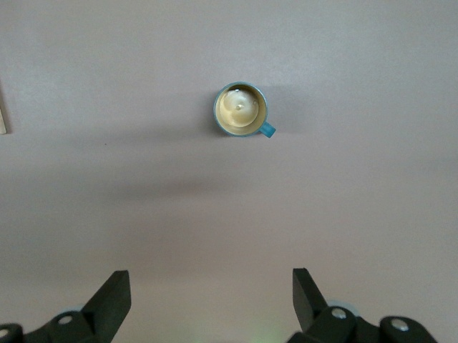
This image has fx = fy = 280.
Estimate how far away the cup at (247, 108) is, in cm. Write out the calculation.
Physical span ~ 9.3 cm
Edges: (213, 108), (267, 109)
Span in the image = sqrt((267 - 213)**2 + (109 - 108)**2) = 54 px
Depth = focal length * physical span / span in the image = 280 * 9.3 / 54 = 48.2 cm
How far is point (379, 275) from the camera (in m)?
0.60
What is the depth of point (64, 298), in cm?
63.0
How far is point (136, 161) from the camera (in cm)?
54.1
